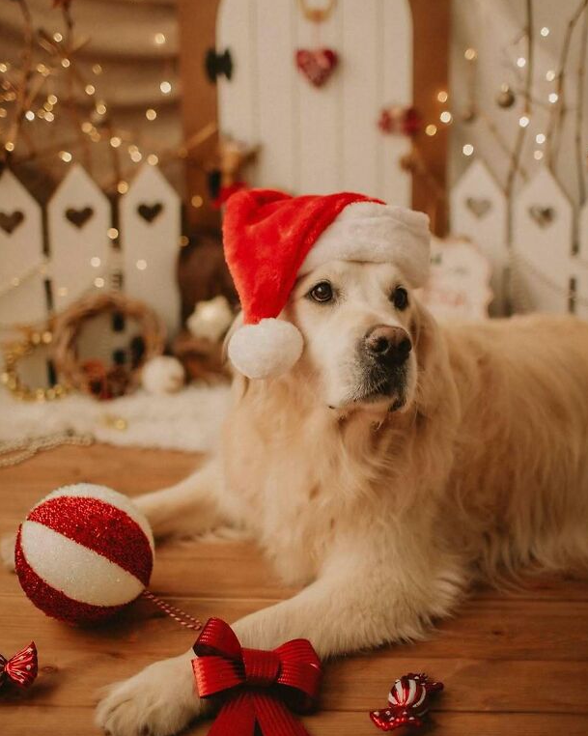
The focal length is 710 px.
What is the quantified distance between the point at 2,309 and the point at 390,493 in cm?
245

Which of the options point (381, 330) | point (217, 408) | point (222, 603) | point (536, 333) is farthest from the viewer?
point (217, 408)

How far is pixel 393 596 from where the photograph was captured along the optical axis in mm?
1608

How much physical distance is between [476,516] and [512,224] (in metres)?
2.03

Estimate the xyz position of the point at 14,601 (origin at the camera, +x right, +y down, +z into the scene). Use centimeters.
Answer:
(-67, 56, 171)

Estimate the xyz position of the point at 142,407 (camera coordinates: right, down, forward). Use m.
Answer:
(-0.68, 0.18, 3.20)

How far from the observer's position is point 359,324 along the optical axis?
150 centimetres

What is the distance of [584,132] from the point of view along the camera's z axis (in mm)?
3390

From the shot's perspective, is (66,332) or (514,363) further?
(66,332)

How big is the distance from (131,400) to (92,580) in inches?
73.3

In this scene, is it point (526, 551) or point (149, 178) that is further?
point (149, 178)

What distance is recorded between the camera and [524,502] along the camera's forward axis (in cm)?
197

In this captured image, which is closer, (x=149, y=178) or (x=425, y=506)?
(x=425, y=506)

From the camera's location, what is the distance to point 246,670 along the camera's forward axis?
1.32 m

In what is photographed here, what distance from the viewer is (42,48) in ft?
11.7

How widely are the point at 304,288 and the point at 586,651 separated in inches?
39.8

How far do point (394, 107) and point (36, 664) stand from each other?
3.11 meters

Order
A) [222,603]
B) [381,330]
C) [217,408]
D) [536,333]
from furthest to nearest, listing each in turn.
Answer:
[217,408] → [536,333] → [222,603] → [381,330]

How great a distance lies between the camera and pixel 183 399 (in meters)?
3.28

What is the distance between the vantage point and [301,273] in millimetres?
1624

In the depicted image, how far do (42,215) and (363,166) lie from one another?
1.70 metres

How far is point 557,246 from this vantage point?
3432mm

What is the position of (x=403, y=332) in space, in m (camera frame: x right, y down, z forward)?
(0.23, -0.07, 1.47)
